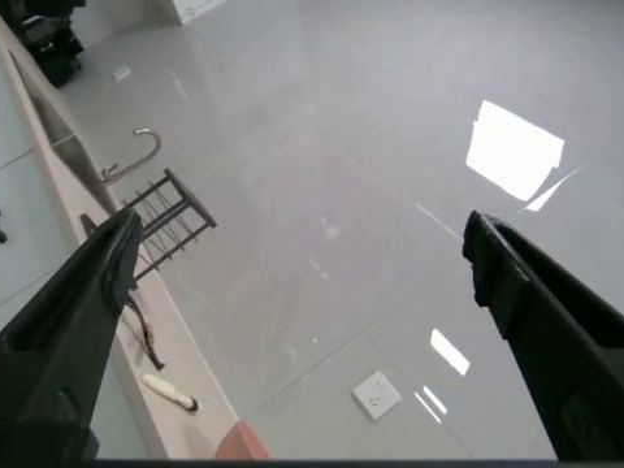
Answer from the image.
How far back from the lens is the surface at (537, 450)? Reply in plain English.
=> I'd estimate 37.3 inches.
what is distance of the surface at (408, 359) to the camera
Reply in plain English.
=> Roughly 43.1 inches.
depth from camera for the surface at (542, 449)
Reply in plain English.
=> It's 37.5 inches away.
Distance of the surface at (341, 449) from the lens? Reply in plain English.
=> 39.4 inches, roughly.
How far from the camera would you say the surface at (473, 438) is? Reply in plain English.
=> 38.2 inches from the camera.
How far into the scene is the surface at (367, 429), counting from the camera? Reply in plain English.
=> It's roughly 40.1 inches from the lens.
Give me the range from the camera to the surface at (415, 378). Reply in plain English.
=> The surface at (415, 378) sits about 41.9 inches away.
